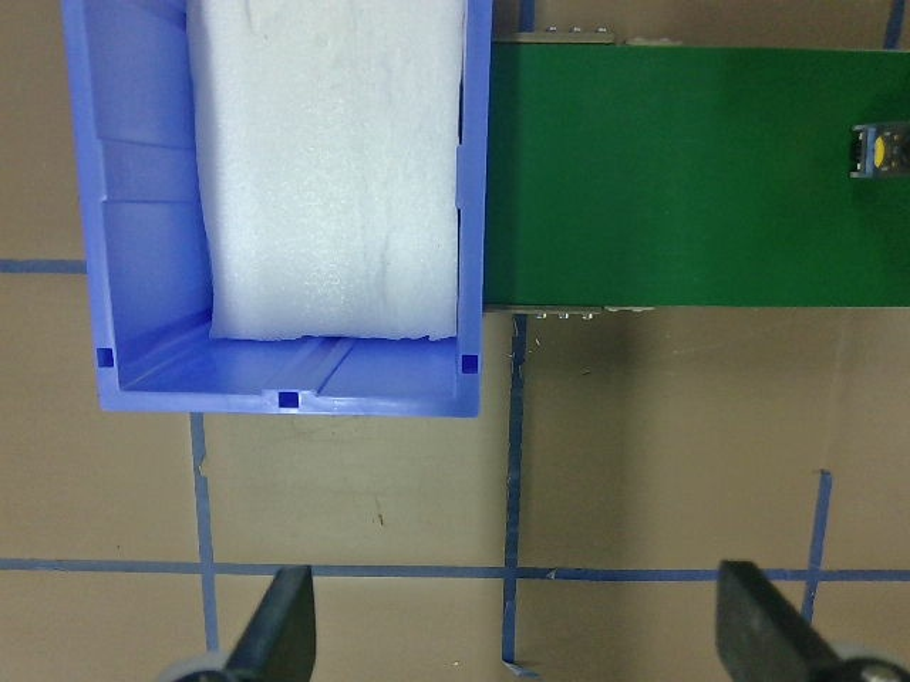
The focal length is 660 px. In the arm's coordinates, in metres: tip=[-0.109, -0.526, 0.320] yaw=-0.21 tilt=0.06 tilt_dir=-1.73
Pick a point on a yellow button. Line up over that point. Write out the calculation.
Yellow button: at (878, 151)
Where the gripper would land: (483, 390)
Gap right in the picture ≈ 0.229 m
Gap up in the picture ≈ 0.124 m
Picture right, in the arm's axes = (cos(yaw), sin(yaw)) = (cos(-0.21), sin(-0.21)) = (0.978, -0.208)
Picture up, in the arm's axes = (-sin(yaw), cos(yaw)) = (0.208, 0.978)
Move = gap right × picture right + gap up × picture up = 0.229 × (0.978, -0.208) + 0.124 × (0.208, 0.978) = (0.250, 0.074) m
Target = tip + move = (-0.109, -0.526) + (0.250, 0.074) = (0.141, -0.452) m
Distance to move = √(0.250² + 0.074²) = 0.261 m
Lined up before moving (within 0.02 m)? 0.261 ≥ 0.02, so no
